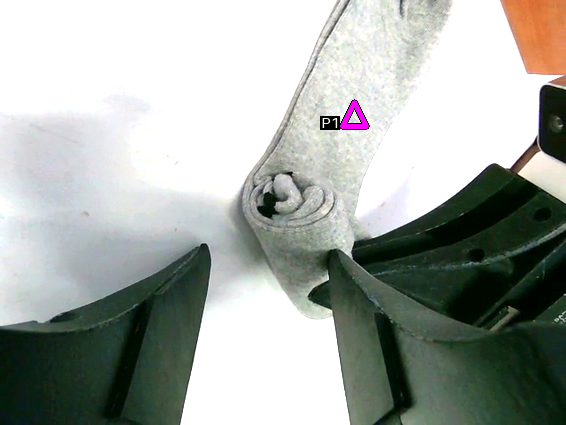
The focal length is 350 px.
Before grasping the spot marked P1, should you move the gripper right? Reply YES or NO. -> YES
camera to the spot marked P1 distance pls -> 192 millimeters
